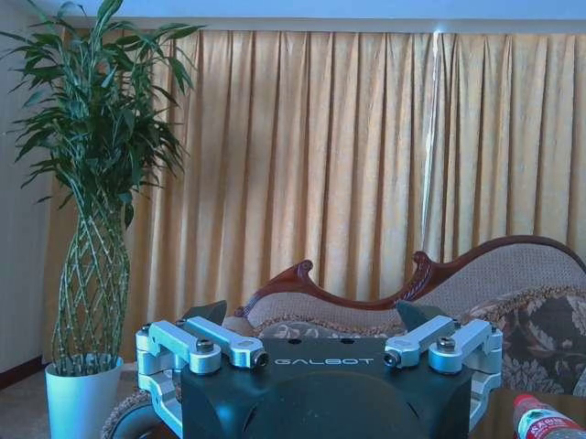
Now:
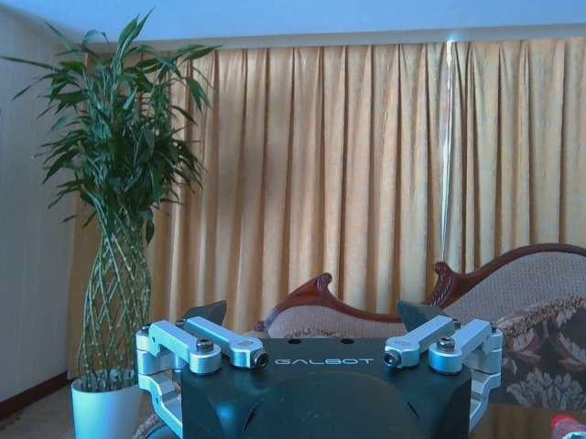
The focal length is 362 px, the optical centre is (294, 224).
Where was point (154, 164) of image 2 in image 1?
[134, 145]
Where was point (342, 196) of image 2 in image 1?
[326, 184]
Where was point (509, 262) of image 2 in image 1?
[485, 252]
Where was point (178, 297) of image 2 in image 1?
[157, 282]
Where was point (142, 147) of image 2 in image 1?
[121, 128]
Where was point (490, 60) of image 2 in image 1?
[475, 53]
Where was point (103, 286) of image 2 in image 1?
[80, 269]
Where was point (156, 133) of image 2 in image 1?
[136, 113]
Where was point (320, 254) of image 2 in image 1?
[301, 242]
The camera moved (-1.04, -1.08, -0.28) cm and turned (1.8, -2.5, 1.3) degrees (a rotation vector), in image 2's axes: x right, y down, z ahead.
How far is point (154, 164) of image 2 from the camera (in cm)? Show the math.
Match in image 1: (134, 145)
Lens distortion: small
Corrected for the turn = (134, 145) rotated by (-1.8, 2.5, -1.3) degrees = (152, 162)
Disparity in x = 152 − 154 = -2 px, too small to triangulate
Depth by eye ≈ 172.0 cm
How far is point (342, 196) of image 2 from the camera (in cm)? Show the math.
Match in image 1: (326, 184)
Lens distortion: small
Corrected for the turn = (326, 184) rotated by (-1.8, 2.5, -1.3) degrees = (341, 194)
Disparity in y = 194 − 196 = -2 px, too small to triangulate
Depth by eye ≈ 235.7 cm
